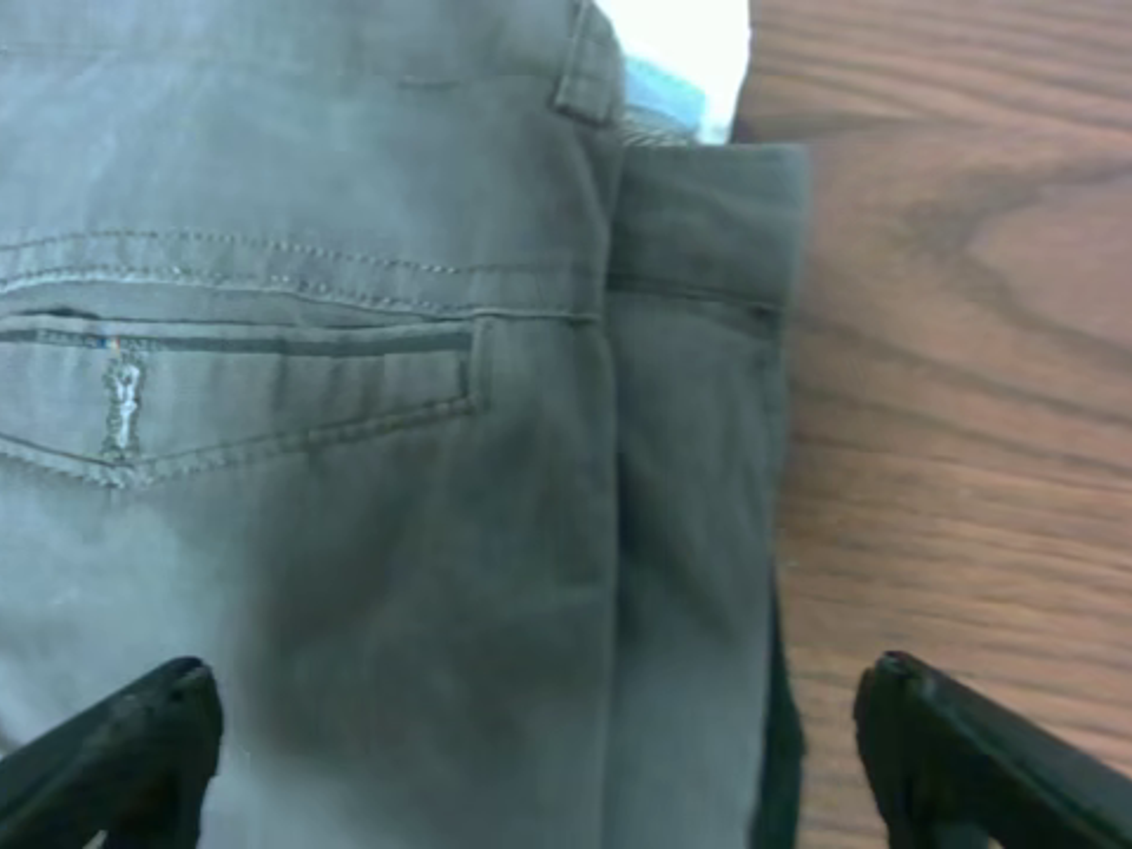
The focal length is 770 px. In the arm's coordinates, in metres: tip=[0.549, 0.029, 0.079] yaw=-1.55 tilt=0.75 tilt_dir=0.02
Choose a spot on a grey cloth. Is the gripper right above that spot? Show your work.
Grey cloth: at (281, 362)
Spot straight below the gripper: (534, 684)
Error right in the picture ≈ -0.051 m
Error up in the picture ≈ 0.060 m
Picture right, in the arm's axes = (cos(yaw), sin(yaw)) = (cos(-1.55), sin(-1.55)) = (0.021, -1.000)
Picture up, in the arm's axes = (-sin(yaw), cos(yaw)) = (1.000, 0.021)
Move = error right × picture right + error up × picture up = -0.051 × (0.021, -1.000) + 0.060 × (1.000, 0.021) = (0.059, 0.052) m
Goal = tip + move = (0.549, 0.029) + (0.059, 0.052) = (0.608, 0.081) m
Length of the move = √(0.059² + 0.052²) = 0.079 m
Lined up (within 0.02 m)? 0.079 ≥ 0.02, so no
